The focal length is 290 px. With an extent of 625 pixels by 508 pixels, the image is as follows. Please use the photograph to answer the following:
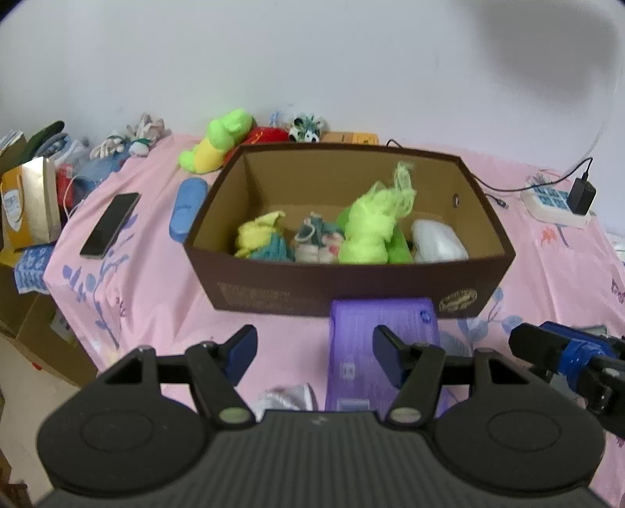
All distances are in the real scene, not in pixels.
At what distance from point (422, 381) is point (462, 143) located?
0.68m

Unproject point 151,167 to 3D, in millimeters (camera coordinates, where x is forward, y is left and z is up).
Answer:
(567, 397, 214)

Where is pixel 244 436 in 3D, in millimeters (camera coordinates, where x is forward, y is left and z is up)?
(51, 16, -37)

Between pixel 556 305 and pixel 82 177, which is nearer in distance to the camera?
pixel 556 305

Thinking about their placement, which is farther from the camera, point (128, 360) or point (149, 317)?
point (149, 317)

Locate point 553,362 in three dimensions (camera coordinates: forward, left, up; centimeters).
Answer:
(9.5, -10.5, -4.7)

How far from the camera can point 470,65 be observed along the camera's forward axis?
456 millimetres

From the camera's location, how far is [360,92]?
1.826 ft

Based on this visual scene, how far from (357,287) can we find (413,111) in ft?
1.65

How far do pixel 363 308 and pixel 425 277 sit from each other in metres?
0.06

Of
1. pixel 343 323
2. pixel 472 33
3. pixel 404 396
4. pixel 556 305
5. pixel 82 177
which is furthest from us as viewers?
pixel 82 177

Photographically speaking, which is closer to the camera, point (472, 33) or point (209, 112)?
point (472, 33)

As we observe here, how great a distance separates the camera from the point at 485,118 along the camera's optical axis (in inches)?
21.20

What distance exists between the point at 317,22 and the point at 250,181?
14.80 inches

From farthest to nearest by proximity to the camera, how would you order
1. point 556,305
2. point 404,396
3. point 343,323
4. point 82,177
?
point 82,177
point 556,305
point 343,323
point 404,396

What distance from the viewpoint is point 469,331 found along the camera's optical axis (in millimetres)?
310

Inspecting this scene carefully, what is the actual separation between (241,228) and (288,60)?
0.42 metres

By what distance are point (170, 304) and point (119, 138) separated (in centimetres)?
60.1

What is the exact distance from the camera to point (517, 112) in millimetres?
503

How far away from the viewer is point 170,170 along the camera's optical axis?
1.818 feet

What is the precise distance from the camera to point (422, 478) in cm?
4.0

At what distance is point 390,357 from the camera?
112 millimetres

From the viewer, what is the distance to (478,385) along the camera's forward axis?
70mm
